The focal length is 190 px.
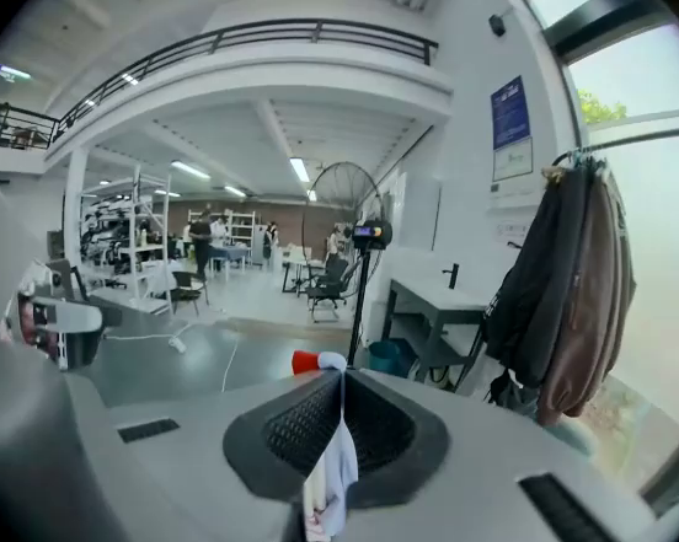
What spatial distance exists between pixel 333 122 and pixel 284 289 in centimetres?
316.8

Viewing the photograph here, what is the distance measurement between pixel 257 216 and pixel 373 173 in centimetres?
312.5

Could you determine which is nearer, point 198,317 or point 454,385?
point 454,385

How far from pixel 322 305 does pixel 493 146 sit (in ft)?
10.530

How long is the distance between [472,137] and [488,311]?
1301 millimetres

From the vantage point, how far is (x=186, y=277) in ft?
7.266

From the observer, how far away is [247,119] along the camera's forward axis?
6.941 feet

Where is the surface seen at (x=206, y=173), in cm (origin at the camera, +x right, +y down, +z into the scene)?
(-312.2, -228.2, 355.4)

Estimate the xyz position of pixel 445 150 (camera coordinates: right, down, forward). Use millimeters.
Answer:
(997, -1151, 1438)

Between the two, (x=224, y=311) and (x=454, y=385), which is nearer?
(x=454, y=385)

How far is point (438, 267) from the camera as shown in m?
1.525

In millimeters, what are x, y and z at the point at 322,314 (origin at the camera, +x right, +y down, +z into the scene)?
(-278, 716, 3031)

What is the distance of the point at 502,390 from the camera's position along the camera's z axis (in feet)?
1.773

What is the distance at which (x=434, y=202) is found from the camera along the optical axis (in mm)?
1568

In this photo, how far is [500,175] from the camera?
838mm

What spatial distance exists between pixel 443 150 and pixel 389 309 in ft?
5.292

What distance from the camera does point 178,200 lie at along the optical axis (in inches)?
173.94

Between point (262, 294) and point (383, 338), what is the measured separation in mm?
2776

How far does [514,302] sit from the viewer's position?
0.454m

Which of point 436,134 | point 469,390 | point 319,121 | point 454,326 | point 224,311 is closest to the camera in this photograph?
point 469,390

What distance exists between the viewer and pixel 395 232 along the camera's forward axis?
172.2 centimetres

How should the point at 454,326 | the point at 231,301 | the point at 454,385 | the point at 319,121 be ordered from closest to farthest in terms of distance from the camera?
the point at 454,385
the point at 454,326
the point at 319,121
the point at 231,301

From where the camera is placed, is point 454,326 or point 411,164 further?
point 411,164
